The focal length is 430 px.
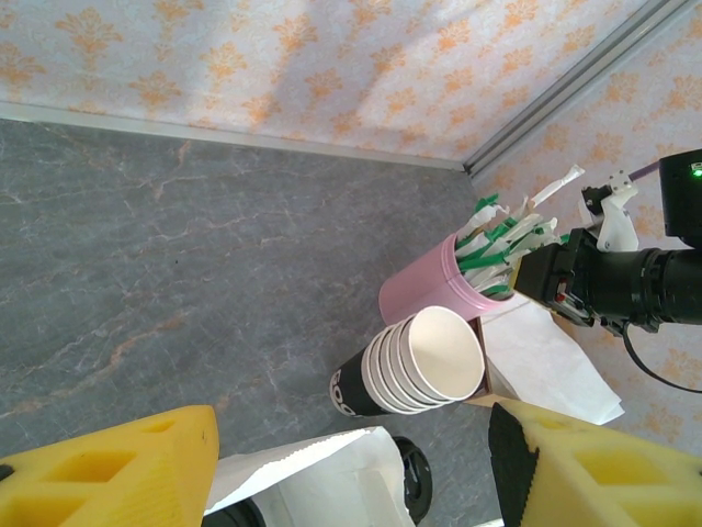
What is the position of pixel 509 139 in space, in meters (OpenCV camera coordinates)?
(0.316, -0.240, 0.829)

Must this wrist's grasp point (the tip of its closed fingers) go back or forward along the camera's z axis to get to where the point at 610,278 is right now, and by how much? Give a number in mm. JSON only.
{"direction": "forward", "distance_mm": 252}

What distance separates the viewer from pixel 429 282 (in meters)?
0.522

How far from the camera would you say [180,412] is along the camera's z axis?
0.281 feet

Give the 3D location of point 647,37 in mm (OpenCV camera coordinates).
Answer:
(454, -340, 642)

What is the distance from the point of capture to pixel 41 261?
0.420m

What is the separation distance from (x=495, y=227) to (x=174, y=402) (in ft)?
1.270

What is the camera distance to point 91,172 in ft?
1.589

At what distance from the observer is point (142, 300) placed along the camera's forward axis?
452 millimetres

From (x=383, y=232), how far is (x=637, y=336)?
441 millimetres

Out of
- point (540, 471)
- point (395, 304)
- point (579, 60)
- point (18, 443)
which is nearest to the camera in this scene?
point (540, 471)

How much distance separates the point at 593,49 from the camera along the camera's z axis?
2.264 feet

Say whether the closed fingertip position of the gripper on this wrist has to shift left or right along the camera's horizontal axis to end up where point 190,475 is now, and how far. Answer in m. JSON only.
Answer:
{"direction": "left", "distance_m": 0.031}

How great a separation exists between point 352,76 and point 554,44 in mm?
326

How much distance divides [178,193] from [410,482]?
420 mm

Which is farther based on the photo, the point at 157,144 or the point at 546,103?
the point at 546,103

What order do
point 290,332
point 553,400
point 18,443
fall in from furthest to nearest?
point 553,400, point 290,332, point 18,443

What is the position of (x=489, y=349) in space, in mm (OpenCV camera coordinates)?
(209, 123, 623)

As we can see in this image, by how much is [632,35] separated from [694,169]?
19.55 inches

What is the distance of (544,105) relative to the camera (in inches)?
30.16

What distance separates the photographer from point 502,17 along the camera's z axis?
584mm

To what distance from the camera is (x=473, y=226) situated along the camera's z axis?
0.469m

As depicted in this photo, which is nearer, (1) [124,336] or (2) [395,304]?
(1) [124,336]

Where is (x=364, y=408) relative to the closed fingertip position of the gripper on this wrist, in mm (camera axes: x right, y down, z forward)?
(19, 120, 368)

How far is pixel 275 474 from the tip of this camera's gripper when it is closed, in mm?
125

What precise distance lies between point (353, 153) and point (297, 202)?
0.184 meters
